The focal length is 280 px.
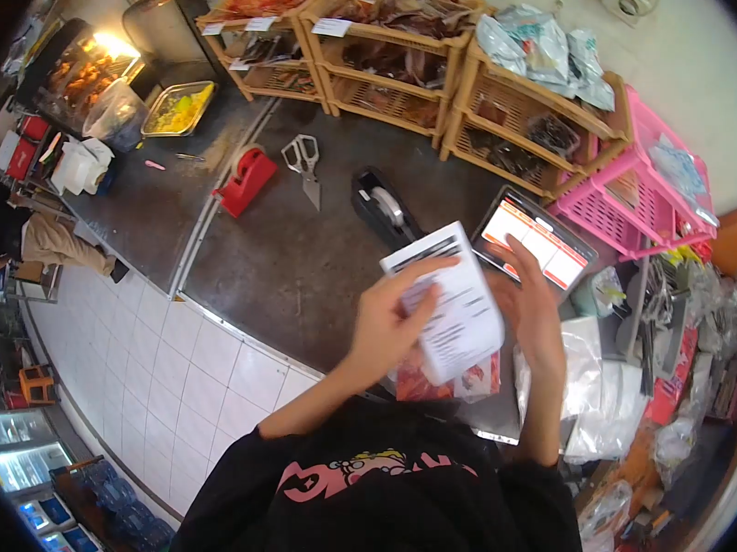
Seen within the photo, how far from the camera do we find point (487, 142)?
0.585 m

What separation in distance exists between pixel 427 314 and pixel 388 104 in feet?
1.963

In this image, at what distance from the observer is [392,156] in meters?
0.631

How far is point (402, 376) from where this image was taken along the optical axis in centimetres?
41.9

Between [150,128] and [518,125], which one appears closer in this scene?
[518,125]

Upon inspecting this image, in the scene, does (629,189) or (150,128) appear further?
(150,128)

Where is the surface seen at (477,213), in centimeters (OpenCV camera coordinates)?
(26.7, -15.5, 64.5)

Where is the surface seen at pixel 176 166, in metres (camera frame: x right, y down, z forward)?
(-0.596, -0.332, 0.674)

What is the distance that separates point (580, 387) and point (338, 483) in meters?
0.609

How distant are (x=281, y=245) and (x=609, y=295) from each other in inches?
28.97

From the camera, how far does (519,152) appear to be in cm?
55.8

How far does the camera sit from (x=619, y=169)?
31.4 centimetres

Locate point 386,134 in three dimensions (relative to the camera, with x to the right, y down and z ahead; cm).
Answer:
(4.2, -34.7, 63.2)

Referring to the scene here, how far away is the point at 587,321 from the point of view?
20.24 inches

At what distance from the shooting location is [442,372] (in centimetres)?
25.4

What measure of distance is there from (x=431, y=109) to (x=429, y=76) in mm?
108

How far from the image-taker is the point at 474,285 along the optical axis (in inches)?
10.00

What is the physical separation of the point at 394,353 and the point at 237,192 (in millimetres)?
533

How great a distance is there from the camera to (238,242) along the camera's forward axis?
24.10 inches

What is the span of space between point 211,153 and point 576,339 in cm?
105.9
